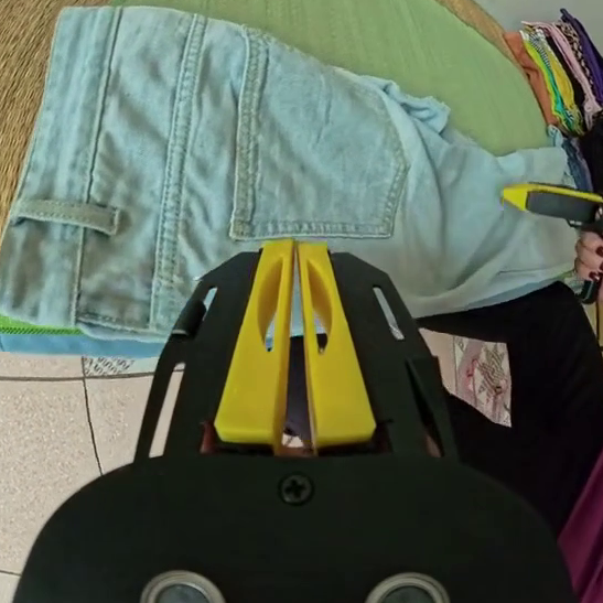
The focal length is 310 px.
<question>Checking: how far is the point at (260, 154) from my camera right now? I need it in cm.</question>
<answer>It's about 29.0 cm away.</answer>
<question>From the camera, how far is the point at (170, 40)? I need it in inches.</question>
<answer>Around 8.8 in.</answer>
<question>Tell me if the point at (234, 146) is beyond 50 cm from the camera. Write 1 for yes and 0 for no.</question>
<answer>0</answer>
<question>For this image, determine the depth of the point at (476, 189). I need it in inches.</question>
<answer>That's 20.2 in.</answer>
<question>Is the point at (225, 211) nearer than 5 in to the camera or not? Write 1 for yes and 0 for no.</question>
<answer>0</answer>
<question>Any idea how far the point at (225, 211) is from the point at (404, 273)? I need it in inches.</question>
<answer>About 9.8 in.</answer>
